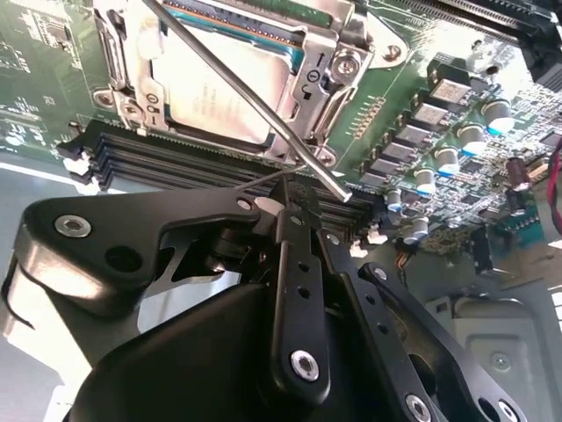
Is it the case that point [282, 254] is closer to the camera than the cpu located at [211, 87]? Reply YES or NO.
YES

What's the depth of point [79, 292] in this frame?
65mm

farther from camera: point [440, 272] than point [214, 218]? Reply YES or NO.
YES

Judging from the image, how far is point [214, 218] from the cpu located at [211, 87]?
48mm

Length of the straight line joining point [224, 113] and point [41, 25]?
65mm

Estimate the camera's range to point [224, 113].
127mm

